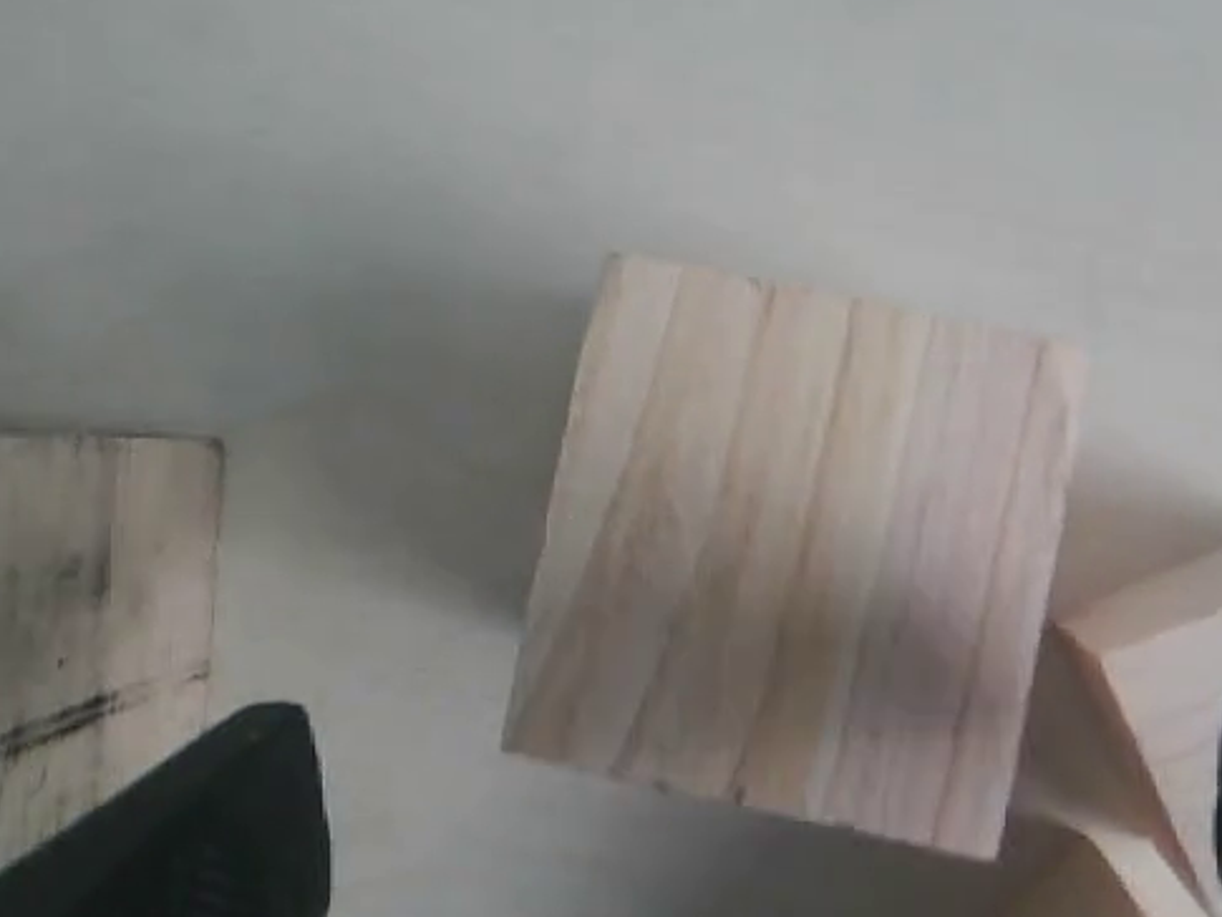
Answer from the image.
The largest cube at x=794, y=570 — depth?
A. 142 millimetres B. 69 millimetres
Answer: A
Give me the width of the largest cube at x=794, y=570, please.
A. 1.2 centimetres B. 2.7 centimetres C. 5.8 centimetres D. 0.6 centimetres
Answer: C
